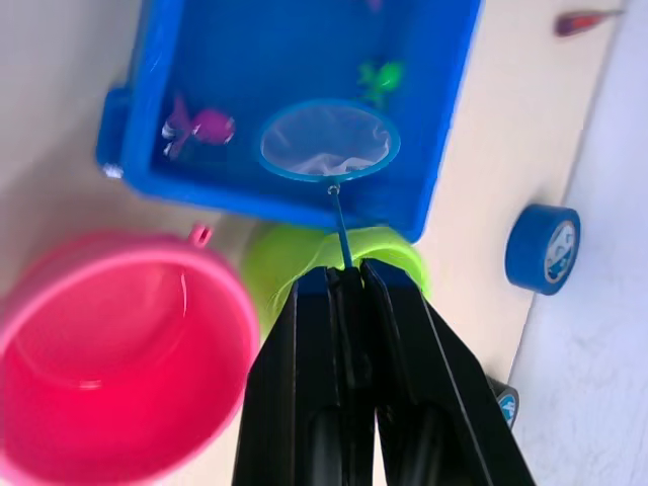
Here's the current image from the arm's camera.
> distance from camera to the point at (x=406, y=254) (cm)?
Around 23.3 centimetres
> please estimate depth for the point at (x=346, y=304)
Answer in cm.
Around 7.6 centimetres
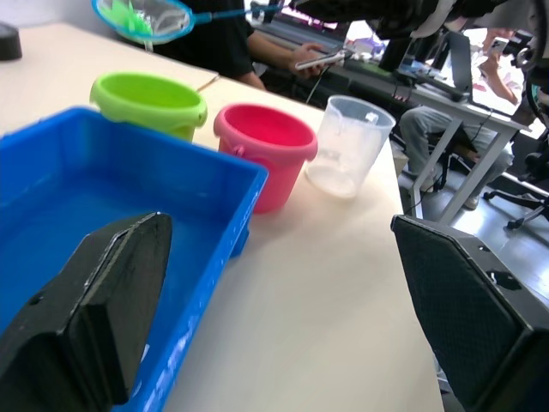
> distance from camera to the point at (x=481, y=18) (cm)?
Around 29.8 centimetres
> please estimate depth for the point at (x=338, y=139)
Answer in cm.
Around 41.9 centimetres
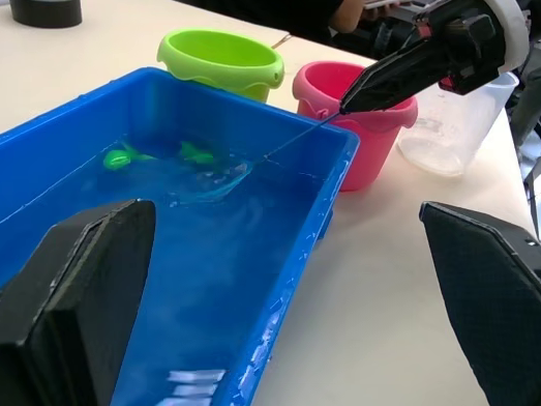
> distance from camera to the point at (x=170, y=167) (cm)?
Around 34.2 centimetres
> please estimate depth for the point at (x=27, y=4)
Answer in cm.
Around 57.1 centimetres
